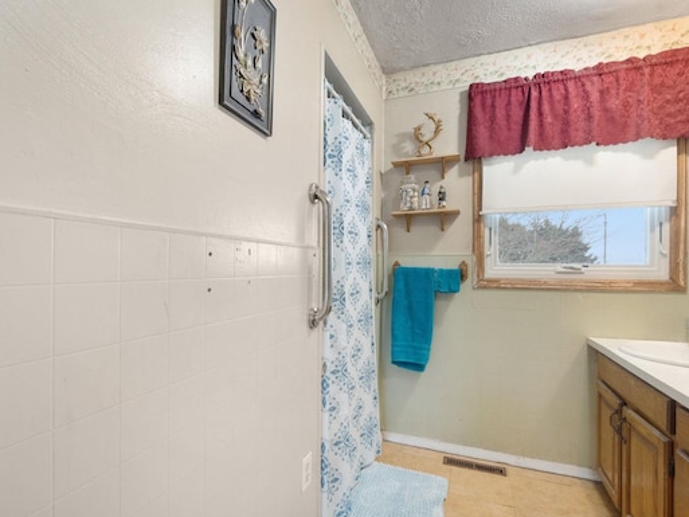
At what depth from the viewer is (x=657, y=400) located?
125 centimetres

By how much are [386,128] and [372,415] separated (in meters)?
1.85

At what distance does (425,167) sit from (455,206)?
1.09 feet

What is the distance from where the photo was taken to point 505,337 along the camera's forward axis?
6.91ft

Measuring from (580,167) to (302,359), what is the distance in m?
1.87

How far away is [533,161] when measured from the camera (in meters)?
2.07

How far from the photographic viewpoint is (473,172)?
2189mm

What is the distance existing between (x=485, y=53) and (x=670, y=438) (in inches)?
82.5

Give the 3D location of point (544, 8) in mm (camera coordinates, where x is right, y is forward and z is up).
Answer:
(991, 1769, 1239)

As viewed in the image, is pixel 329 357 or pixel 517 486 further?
pixel 517 486

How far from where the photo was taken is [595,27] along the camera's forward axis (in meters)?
1.92

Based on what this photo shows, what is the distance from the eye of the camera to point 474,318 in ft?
7.10

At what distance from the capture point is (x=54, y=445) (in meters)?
0.51

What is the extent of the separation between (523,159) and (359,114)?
1.01m

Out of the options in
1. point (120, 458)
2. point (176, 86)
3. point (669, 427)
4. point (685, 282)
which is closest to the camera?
point (120, 458)

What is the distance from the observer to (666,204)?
1.83 metres

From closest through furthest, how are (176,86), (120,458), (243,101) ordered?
(120,458), (176,86), (243,101)

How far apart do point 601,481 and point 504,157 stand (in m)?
1.88

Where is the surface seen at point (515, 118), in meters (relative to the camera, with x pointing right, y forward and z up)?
(1.00, 2.08, 0.82)

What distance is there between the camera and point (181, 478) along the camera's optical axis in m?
0.74

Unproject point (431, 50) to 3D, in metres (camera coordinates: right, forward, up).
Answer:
(0.52, 2.10, 1.24)

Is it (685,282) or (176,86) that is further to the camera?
(685,282)

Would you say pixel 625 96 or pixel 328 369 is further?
pixel 625 96
